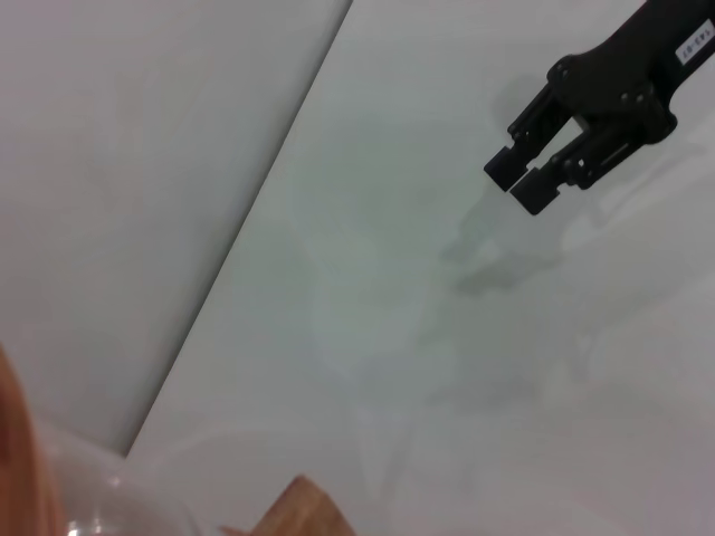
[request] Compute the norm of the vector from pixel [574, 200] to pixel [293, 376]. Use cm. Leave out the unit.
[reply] 21.9
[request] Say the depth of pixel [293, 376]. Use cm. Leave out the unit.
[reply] 42.2
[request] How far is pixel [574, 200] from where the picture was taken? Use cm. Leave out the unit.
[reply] 45.6
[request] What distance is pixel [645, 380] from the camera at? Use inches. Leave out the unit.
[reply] 14.8
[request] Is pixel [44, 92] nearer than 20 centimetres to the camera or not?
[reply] nope
